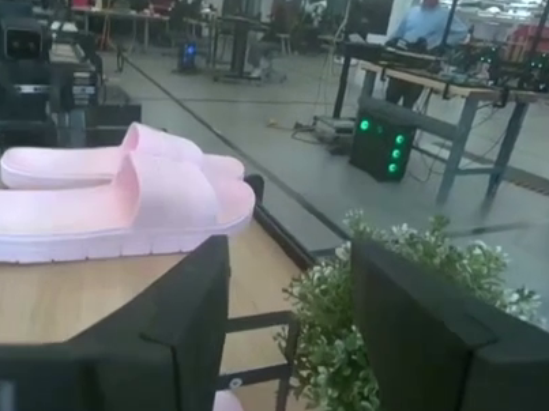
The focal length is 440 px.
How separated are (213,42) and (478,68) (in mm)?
2632

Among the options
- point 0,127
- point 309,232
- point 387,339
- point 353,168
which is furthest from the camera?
point 353,168

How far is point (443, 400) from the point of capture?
2.64 inches

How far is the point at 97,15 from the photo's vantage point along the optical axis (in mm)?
4491

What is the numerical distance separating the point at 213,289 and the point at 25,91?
0.573 metres

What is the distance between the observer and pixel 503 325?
6.9 centimetres

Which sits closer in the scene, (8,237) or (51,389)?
(51,389)

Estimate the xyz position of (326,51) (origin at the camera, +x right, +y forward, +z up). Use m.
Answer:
(0.541, 4.700, 1.639)

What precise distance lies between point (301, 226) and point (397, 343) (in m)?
2.691

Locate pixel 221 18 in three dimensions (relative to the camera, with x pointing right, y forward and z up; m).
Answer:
(-0.567, 4.623, 1.988)

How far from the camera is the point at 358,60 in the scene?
387.3 centimetres

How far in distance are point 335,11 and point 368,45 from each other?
81.9cm

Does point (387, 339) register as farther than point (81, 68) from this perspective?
No

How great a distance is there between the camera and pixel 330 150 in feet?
14.309

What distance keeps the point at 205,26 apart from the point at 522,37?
2.968 m

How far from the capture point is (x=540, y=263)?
2.732 m

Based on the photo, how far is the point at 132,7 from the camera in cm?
450.0

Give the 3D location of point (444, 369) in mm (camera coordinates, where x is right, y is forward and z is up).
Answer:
(25, 66, -24)

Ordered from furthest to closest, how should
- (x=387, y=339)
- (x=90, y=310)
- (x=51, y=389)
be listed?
(x=90, y=310) > (x=387, y=339) > (x=51, y=389)

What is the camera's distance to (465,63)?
11.806 ft

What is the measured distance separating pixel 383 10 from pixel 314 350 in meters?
4.242

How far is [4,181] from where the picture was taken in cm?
41.0

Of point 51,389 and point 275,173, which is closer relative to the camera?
point 51,389
